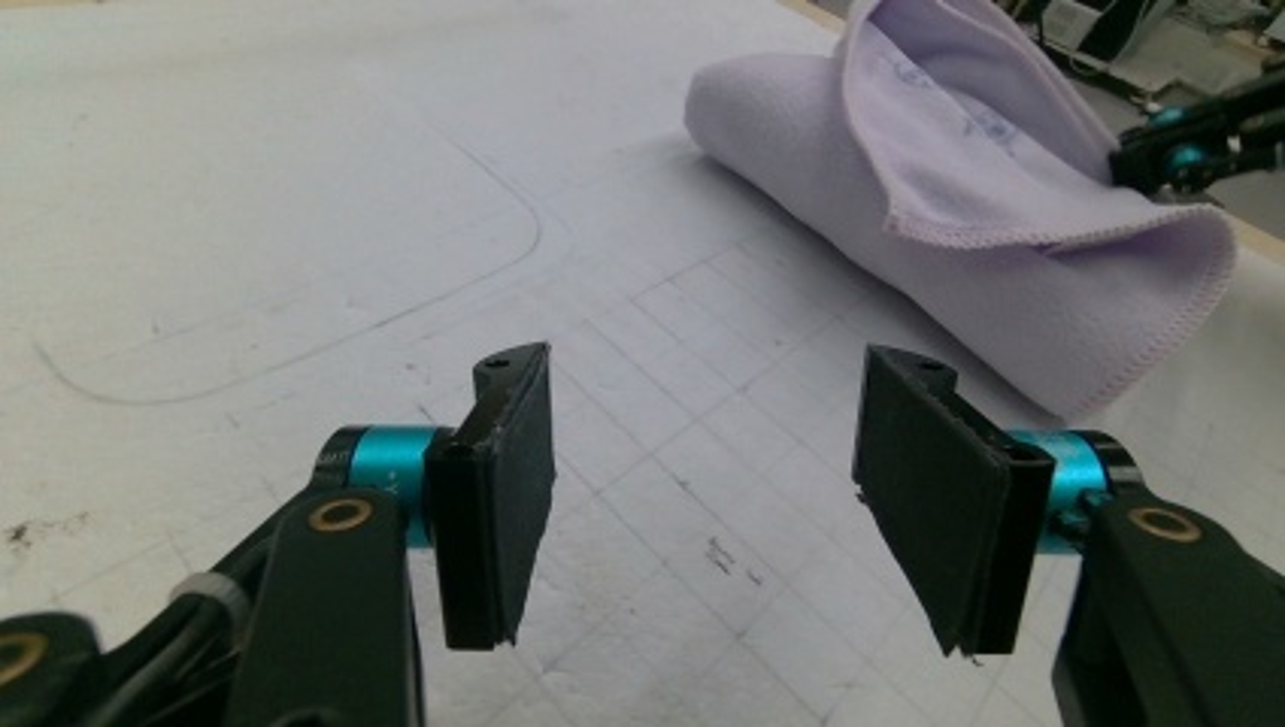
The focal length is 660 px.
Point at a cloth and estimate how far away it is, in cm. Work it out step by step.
Position in the image: (974, 213)
Edge pixels: (819, 56), (1186, 334)
Apparent size = √((1186 - 819)² + (334 - 56)²) = 460 px
True size ≈ 16.5 cm
Distance = focal length × true size / apparent size = 660 × 16.5 / 460 = 23.7 cm
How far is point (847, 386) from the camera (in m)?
0.214
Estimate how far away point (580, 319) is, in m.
0.209
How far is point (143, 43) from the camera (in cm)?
26.4
